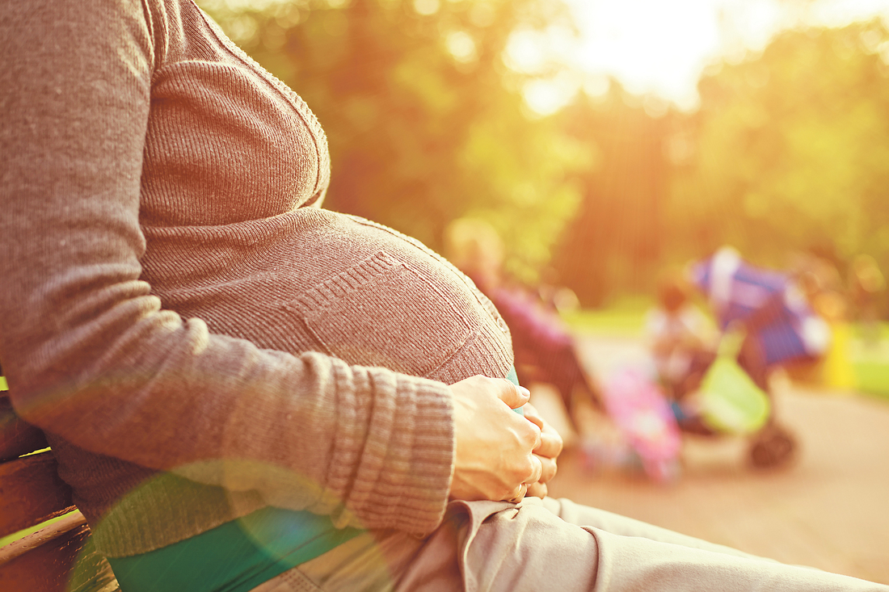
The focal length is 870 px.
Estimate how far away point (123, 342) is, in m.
1.038
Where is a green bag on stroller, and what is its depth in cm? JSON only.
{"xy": [731, 392], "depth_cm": 362.6}
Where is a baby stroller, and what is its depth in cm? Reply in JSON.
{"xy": [760, 339], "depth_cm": 376.6}
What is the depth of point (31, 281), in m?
1.022
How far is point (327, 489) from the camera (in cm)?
106.8
